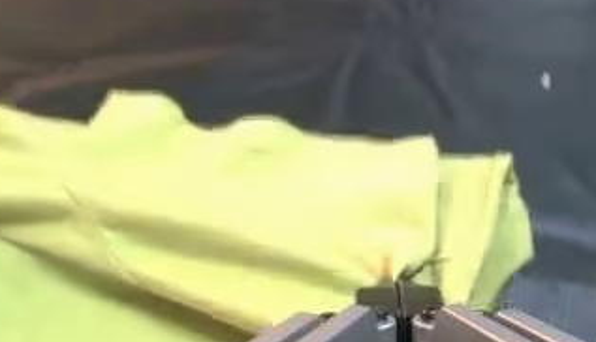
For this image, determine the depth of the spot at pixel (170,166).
27.2 centimetres
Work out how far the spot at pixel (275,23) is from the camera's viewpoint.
37.1 centimetres
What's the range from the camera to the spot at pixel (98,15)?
38.1 centimetres
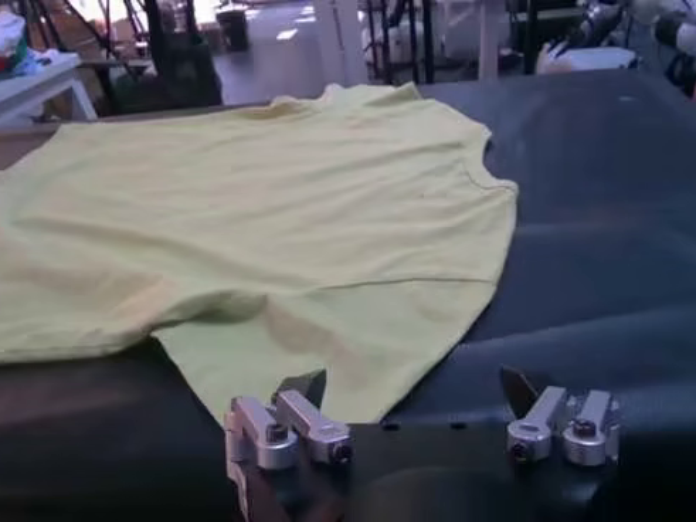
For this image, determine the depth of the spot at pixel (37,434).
25.3 centimetres
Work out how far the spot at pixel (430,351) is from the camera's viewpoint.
25.0 centimetres
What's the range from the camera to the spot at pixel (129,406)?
25.8 centimetres
